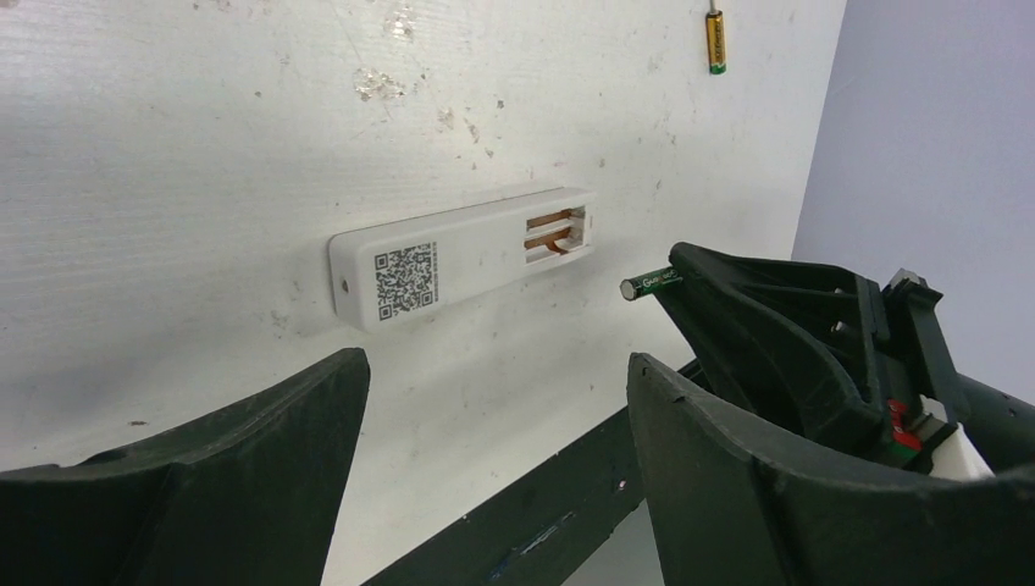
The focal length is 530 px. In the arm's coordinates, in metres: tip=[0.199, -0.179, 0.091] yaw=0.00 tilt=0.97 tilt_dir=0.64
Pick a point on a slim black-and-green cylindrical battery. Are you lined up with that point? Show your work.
Slim black-and-green cylindrical battery: at (641, 286)
Spot straight below the gripper: (366, 304)
Error right in the image ≈ 0.108 m
Error up in the image ≈ -0.010 m (measured parallel to the ground, though from here the point appears above the landing spot)
Image right, in the arm's axes = (cos(yaw), sin(yaw)) = (cos(0.00), sin(0.00)) = (1.000, 0.000)
Image up, in the arm's axes = (-sin(yaw), cos(yaw)) = (0.000, 1.000)
Move = error right · image right + error up · image up = 0.108 · (1.000, 0.000) + (-0.010) · (0.000, 1.000) = (0.108, -0.010) m
Goal = tip + move = (0.199, -0.179) + (0.108, -0.010) = (0.307, -0.189) m
Distance to move = √(0.108² + (-0.010)²) = 0.108 m
Lined up (within 0.02 m)? 0.108 ≥ 0.02, so no
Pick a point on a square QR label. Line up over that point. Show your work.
Square QR label: at (408, 265)
Spot straight below the gripper: (366, 304)
Error right in the image ≈ 0.019 m
Error up in the image ≈ 0.011 m
Image right, in the arm's axes = (cos(yaw), sin(yaw)) = (cos(0.00), sin(0.00)) = (1.000, 0.000)
Image up, in the arm's axes = (-sin(yaw), cos(yaw)) = (0.000, 1.000)
Move = error right · image right + error up · image up = 0.019 · (1.000, 0.000) + 0.011 · (0.000, 1.000) = (0.019, 0.011) m
Goal = tip + move = (0.199, -0.179) + (0.019, 0.011) = (0.218, -0.168) m
Distance to move = √(0.019² + 0.011²) = 0.022 m
Lined up before the move (within 0.02 m)? 0.022 ≥ 0.02, so no
